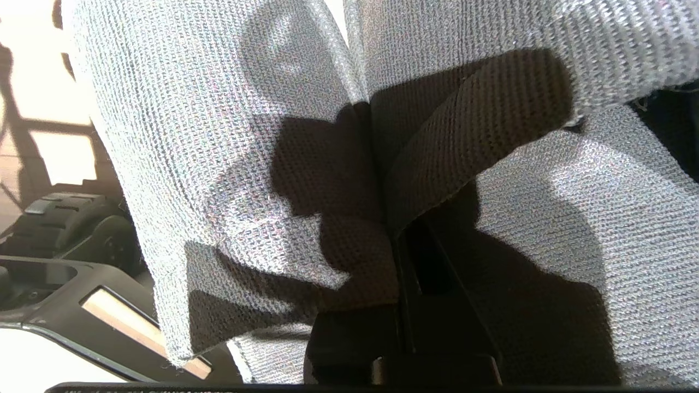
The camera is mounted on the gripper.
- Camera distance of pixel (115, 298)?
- 28.4 cm.
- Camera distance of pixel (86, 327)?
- 25.1 cm.
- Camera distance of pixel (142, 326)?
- 28.7 cm.
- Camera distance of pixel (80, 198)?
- 39.1 cm.
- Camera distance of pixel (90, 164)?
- 44.3 cm.
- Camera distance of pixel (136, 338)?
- 27.5 cm.
